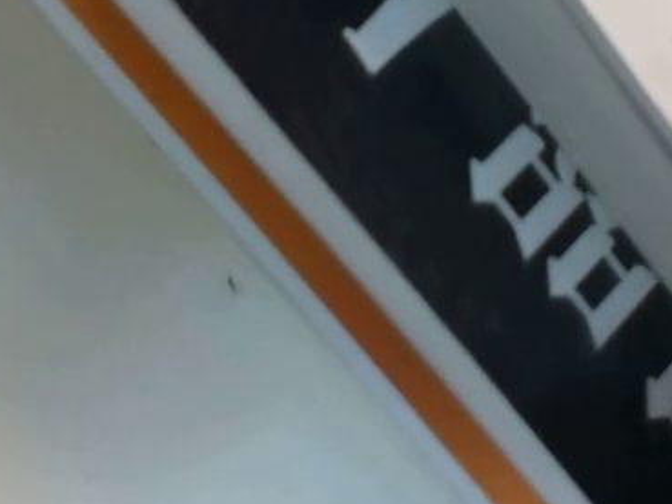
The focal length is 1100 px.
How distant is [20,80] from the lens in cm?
16.1

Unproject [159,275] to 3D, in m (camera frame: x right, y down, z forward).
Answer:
(-0.026, 0.004, 0.166)

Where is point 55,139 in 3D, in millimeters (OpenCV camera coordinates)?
(-41, -17, 162)

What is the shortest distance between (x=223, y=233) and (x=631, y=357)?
66mm

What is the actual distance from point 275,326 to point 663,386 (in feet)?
0.203

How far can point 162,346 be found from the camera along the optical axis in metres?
0.166

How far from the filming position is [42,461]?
160mm

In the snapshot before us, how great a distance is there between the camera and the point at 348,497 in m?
0.175

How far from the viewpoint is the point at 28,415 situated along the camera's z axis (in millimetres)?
160

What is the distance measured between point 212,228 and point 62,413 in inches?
1.36

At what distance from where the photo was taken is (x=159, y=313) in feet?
0.545

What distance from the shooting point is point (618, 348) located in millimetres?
133

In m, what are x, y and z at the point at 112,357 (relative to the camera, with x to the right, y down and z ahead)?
(-0.033, 0.015, 0.164)

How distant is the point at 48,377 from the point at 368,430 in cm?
5.0

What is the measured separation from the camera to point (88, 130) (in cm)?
16.4

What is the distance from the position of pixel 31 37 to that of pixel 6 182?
0.071 feet

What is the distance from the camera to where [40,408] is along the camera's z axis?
0.526 ft
